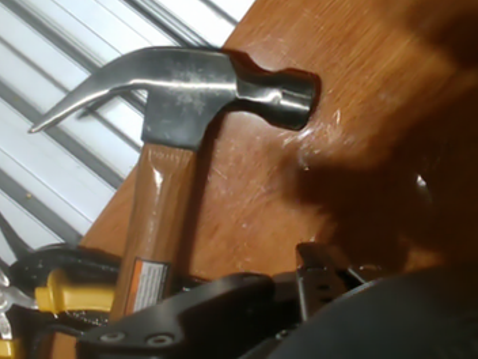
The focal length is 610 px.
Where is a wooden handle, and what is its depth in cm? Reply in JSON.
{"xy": [169, 163], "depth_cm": 30.2}
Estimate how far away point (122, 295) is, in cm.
31.2
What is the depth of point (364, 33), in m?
0.32
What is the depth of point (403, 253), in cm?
32.7
